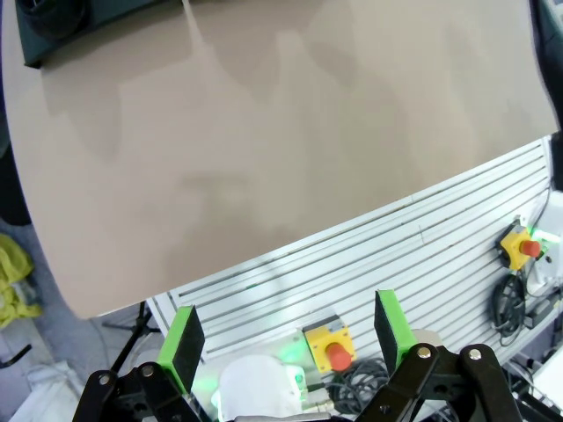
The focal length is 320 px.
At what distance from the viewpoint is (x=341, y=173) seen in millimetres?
417

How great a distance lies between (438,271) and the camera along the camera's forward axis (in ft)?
2.039

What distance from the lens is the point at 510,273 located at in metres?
0.653

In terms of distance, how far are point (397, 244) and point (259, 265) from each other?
0.880ft

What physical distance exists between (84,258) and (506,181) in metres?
0.849

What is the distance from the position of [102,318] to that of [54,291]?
0.909 feet

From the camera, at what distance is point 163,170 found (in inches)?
14.83

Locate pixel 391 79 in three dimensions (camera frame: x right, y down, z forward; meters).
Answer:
(0.151, -0.197, 0.417)

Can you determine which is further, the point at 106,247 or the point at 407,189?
the point at 407,189

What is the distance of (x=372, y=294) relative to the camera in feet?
1.965

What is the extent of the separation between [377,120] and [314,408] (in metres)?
0.522

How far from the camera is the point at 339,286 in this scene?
1.919 ft

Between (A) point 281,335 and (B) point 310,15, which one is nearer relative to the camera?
(B) point 310,15

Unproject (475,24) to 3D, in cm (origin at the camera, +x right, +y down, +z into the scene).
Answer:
(34.6, -35.1, 43.5)

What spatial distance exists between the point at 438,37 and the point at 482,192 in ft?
1.191

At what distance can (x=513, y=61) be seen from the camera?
458mm

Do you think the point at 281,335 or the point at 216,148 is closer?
the point at 216,148

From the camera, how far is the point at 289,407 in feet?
1.458

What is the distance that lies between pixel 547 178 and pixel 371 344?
65.5 cm

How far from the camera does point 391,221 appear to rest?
589 mm

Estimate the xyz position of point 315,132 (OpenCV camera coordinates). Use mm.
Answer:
(38, -109, 406)
